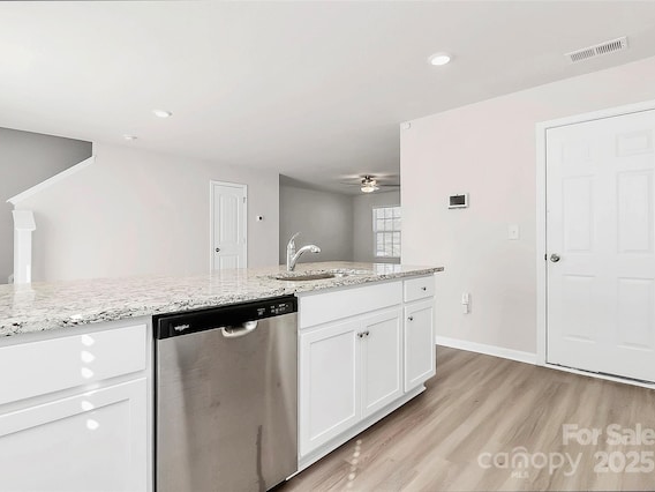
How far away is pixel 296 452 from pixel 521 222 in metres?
2.61

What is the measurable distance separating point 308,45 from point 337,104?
3.49ft

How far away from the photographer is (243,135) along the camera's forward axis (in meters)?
4.34

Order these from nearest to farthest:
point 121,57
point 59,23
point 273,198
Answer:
point 59,23
point 121,57
point 273,198

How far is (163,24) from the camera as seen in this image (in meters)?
2.07

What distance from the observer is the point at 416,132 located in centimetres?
380

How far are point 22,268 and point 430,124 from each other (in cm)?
472

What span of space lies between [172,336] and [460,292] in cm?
294

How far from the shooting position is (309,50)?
2.39 meters

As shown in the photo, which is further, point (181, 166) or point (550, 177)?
point (181, 166)

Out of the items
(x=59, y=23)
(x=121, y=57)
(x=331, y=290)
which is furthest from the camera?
(x=121, y=57)

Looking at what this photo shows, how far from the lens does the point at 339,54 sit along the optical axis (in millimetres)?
2457

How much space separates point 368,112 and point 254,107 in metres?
1.11

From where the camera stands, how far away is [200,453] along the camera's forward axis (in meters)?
1.20

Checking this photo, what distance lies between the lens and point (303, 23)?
2101mm

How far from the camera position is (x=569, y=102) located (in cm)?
288

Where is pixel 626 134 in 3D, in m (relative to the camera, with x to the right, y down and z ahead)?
(2.09, -0.78, 2.63)

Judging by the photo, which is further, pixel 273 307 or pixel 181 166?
pixel 181 166

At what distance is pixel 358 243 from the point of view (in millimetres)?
10311

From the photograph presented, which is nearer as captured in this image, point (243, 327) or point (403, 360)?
point (243, 327)

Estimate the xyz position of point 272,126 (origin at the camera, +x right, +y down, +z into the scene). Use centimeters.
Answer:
(-62, -133, 402)

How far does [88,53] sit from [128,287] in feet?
6.10

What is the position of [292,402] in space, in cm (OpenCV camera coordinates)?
(-15, 65, 150)
